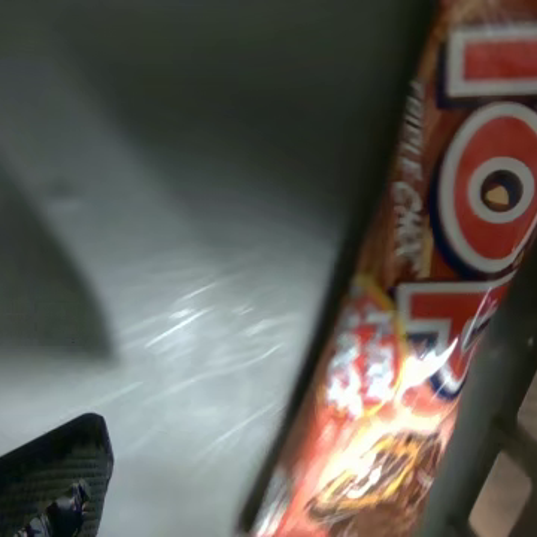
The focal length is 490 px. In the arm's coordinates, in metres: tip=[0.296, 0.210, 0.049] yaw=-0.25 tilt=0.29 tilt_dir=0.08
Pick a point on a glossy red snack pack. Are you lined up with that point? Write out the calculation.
Glossy red snack pack: at (524, 61)
Spot straight below the gripper: (309, 380)
Offset right in the image ≈ 0.038 m
Offset up in the image ≈ 0.070 m
Image right, in the arm's axes = (cos(yaw), sin(yaw)) = (cos(-0.25), sin(-0.25)) = (0.969, -0.247)
Image up, in the arm's axes = (-sin(yaw), cos(yaw)) = (0.247, 0.969)
Move = offset right × image right + offset up × image up = 0.038 × (0.969, -0.247) + 0.070 × (0.247, 0.969) = (0.054, 0.058) m
Target = tip + move = (0.296, 0.210) + (0.054, 0.058) = (0.350, 0.268) m
Length of the move = √(0.054² + 0.058²) = 0.079 m
Lined up (within 0.02 m)? 0.079 ≥ 0.02, so no
